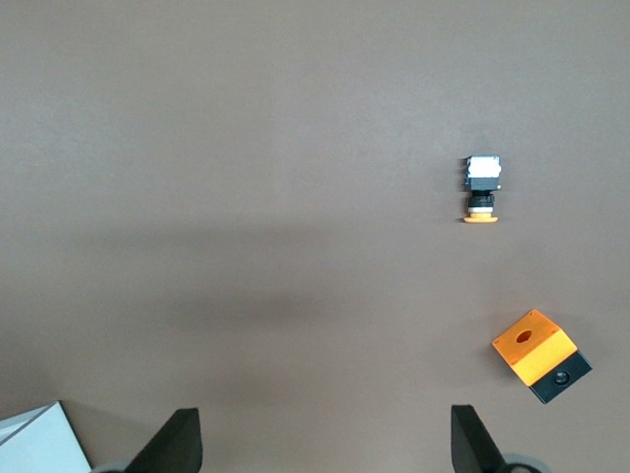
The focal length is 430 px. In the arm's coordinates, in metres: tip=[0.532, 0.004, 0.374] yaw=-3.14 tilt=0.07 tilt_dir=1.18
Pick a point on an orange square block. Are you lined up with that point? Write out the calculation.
Orange square block: at (535, 346)
Spot straight below the gripper: (350, 252)
Error right in the picture: about 0.213 m
Error up in the picture: about -0.100 m
Picture right, in the arm's axes = (cos(yaw), sin(yaw)) = (cos(-3.14), sin(-3.14)) = (-1.000, -0.002)
Picture up, in the arm's axes = (-sin(yaw), cos(yaw)) = (0.002, -1.000)
Move = error right * picture right + error up * picture up = 0.213 * (-1.000, -0.002) + (-0.100) * (0.002, -1.000) = (-0.213, 0.100) m
New position = tip + move = (0.532, 0.004) + (-0.213, 0.100) = (0.319, 0.104) m
Distance to move = sqrt((-0.213)^2 + 0.100^2) = 0.235 m
Lined up (within 0.02 m)? 0.235 >= 0.02, so no
